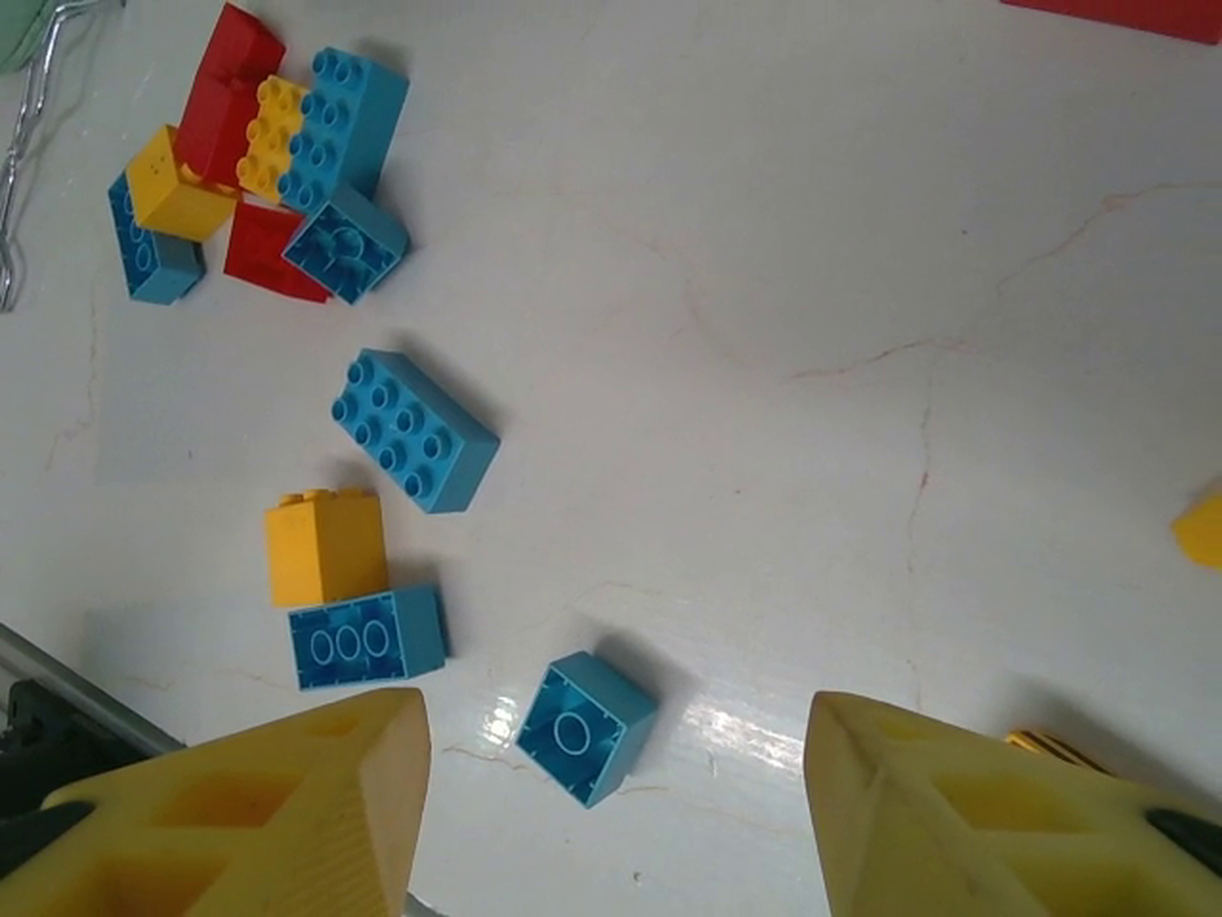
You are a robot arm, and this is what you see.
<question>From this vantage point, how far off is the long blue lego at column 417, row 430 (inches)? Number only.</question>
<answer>10.3</answer>
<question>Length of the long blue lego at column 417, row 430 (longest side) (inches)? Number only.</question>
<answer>2.6</answer>
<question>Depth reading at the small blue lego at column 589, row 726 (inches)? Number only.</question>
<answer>8.7</answer>
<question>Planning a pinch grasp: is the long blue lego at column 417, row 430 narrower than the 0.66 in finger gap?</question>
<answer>no</answer>
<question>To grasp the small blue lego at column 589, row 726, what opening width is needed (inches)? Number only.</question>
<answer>1.4</answer>
